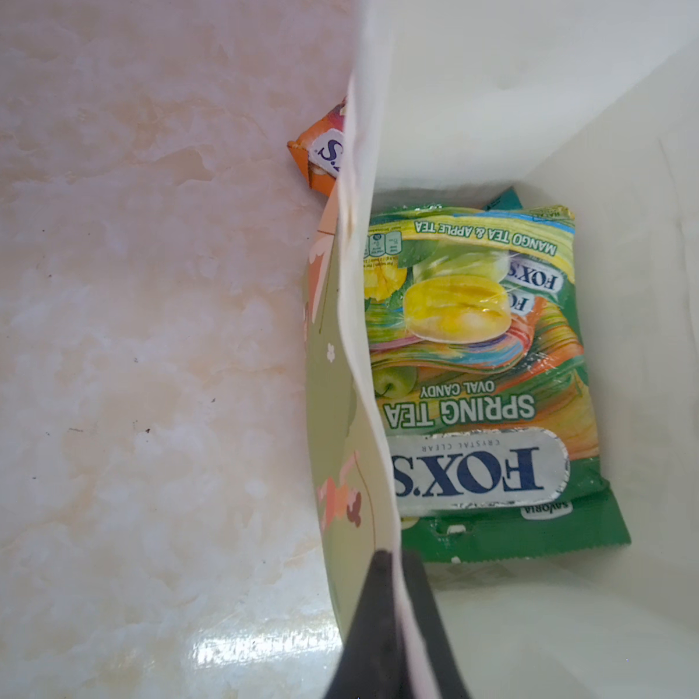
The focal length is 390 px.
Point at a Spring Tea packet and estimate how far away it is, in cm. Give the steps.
Location: (471, 316)
Opposite edges: (457, 208), (517, 556)
Apparent span = √((517 − 457)² + (556 − 208)²) = 353 px
True span ≈ 16.4 cm
Distance = focal length × true span / apparent span = 390 × 16.4 / 353 = 18.1 cm
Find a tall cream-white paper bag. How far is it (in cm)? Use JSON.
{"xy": [681, 117], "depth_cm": 14.5}
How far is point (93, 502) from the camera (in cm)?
26.1
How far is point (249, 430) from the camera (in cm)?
29.3
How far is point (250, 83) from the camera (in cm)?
32.8
